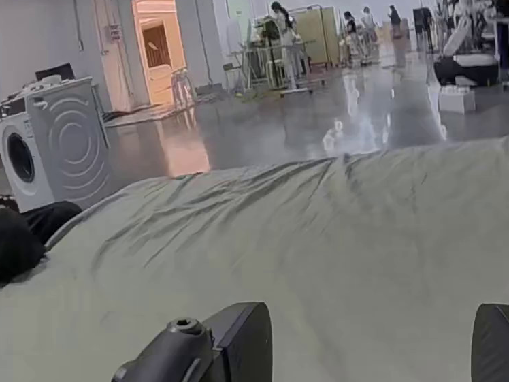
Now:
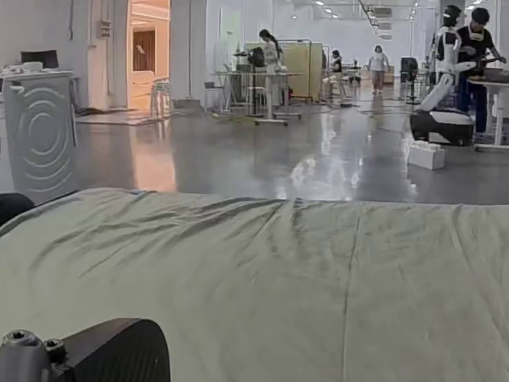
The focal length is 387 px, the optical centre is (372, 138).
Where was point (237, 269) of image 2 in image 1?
[303, 229]
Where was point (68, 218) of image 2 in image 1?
[118, 215]
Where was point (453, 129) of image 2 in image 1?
[478, 70]
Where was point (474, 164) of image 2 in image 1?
[505, 102]
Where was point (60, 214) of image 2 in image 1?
[109, 212]
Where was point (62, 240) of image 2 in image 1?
[118, 236]
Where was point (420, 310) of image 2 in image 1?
[495, 239]
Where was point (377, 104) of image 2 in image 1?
[398, 57]
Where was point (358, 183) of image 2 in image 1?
[389, 138]
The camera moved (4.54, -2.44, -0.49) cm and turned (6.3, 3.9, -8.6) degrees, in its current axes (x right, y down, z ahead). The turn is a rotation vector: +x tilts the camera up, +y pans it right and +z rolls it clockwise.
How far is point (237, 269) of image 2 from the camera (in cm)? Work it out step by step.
Same point in image 1: (303, 229)
Lens distortion: too large to triangulate
Estimated depth ≈ 64.4 cm
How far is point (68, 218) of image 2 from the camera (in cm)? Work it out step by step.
Same point in image 1: (118, 215)
Lens distortion: too large to triangulate
Estimated depth ≈ 76.5 cm
